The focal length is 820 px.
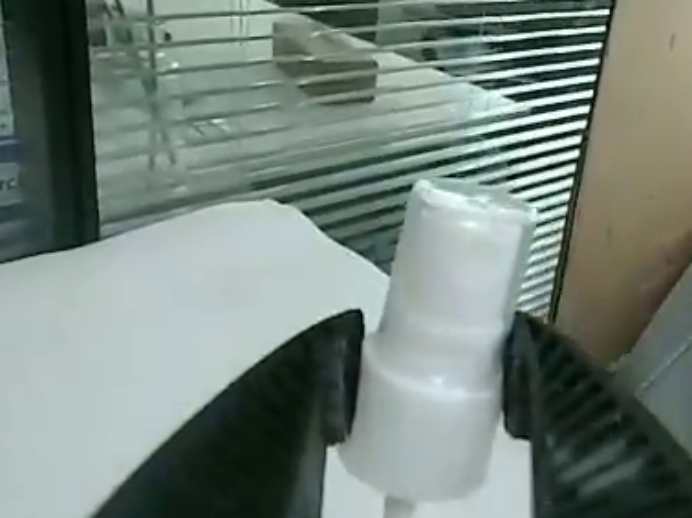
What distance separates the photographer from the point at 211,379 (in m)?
0.558

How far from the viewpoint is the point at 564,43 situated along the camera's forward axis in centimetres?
100.3

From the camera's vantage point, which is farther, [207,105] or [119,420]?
[207,105]

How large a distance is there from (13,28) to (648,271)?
95.8 cm

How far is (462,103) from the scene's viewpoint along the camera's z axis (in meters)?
0.952

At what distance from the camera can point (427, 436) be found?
129 mm

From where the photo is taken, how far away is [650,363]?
0.518 meters

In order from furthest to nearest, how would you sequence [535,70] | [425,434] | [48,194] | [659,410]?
1. [535,70]
2. [48,194]
3. [659,410]
4. [425,434]

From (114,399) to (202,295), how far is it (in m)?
0.130

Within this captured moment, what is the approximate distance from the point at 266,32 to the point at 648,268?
2.476 feet

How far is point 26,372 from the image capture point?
1.836 feet

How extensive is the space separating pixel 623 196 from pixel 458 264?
1.081 m

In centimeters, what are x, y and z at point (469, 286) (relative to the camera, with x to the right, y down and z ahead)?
(1.9, 0.4, 12.4)

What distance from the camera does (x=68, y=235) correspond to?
0.707 metres

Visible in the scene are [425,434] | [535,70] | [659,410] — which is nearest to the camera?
[425,434]

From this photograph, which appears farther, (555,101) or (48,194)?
(555,101)

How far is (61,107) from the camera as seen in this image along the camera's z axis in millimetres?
661

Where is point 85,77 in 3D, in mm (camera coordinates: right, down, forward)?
(-197, -139, 655)

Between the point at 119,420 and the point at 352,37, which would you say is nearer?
the point at 119,420

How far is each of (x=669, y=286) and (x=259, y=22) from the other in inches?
33.67

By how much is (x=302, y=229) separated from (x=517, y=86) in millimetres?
384

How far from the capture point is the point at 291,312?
63.5cm

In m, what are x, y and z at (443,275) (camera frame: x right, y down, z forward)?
(0.015, 0.003, 0.124)
